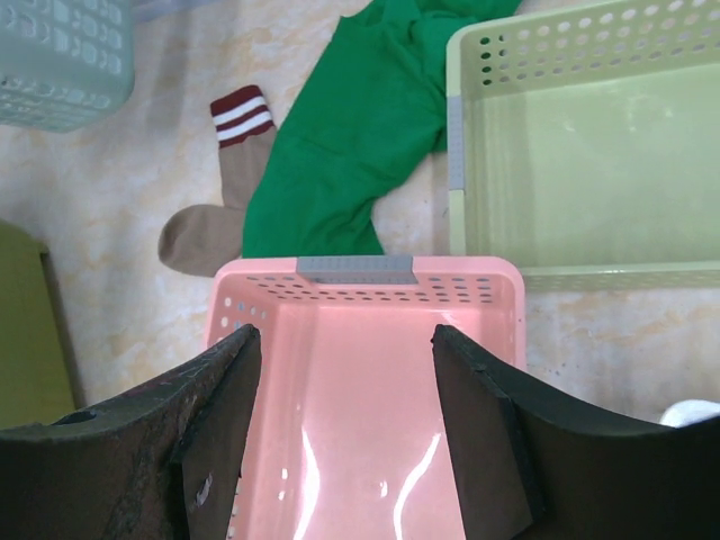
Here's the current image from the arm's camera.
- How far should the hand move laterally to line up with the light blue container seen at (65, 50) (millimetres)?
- To be in line with the light blue container seen at (65, 50), the fingertips should slide 228 mm left.
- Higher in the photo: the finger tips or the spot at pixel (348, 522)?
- In the photo, the finger tips appear higher than the spot at pixel (348, 522).
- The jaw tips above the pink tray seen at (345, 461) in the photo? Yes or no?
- Yes.
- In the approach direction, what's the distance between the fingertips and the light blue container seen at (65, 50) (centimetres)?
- Only counting the approach direction, the light blue container seen at (65, 50) is forward of the fingertip plane by 27.7 cm.
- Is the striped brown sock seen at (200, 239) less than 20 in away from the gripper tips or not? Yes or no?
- Yes
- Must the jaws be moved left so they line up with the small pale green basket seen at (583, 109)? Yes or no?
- No
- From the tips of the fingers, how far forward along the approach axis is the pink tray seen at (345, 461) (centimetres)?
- In the gripper's forward direction, the gap from the tips to the pink tray seen at (345, 461) measures 2.5 cm.
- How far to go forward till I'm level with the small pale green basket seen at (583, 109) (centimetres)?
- The forward distance from the fingertips along the tool axis to the small pale green basket seen at (583, 109) is 27.5 cm.
